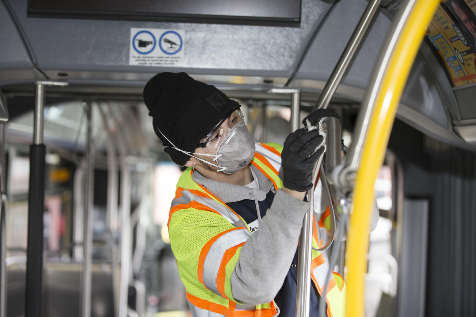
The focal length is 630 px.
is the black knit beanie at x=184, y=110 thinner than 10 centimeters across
No.
